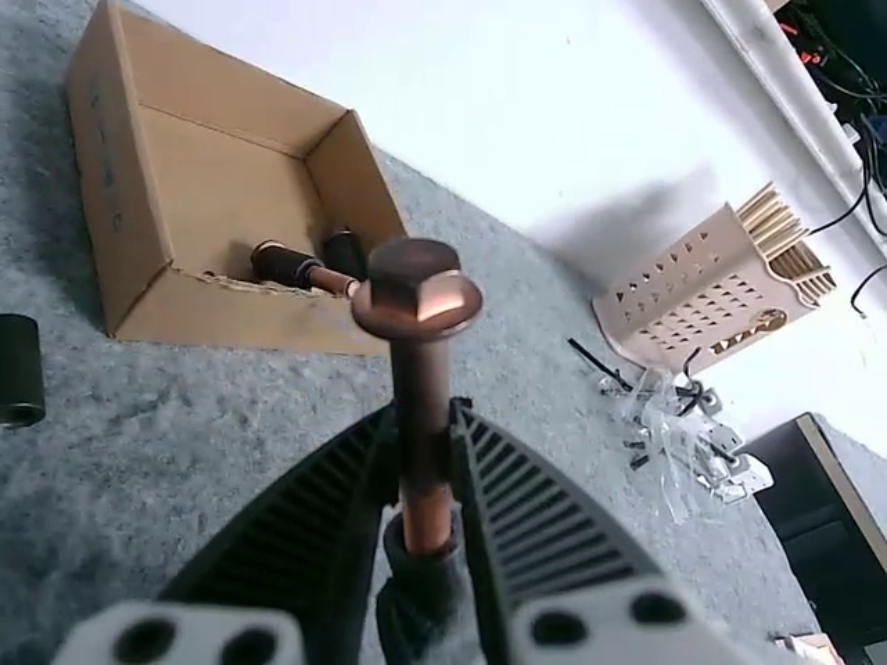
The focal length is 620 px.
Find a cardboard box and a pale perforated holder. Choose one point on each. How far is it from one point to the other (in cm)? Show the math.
Cardboard box: pixel (211, 158), depth: about 34.5 cm
Pale perforated holder: pixel (740, 277), depth: about 54.2 cm
Difference across the image: about 38.7 cm
Depth difference = 54.2 - 34.5 = 19.7 cm
Straight-line distance = sqrt(difference across the image^2 + depth difference^2) = sqrt(38.7^2 + 19.7^2) = 43.4 cm
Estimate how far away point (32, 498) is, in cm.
19.3
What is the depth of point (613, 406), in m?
0.532
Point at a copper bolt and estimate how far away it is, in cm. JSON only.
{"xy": [417, 301], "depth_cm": 10.6}
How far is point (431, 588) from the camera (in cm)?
12.9
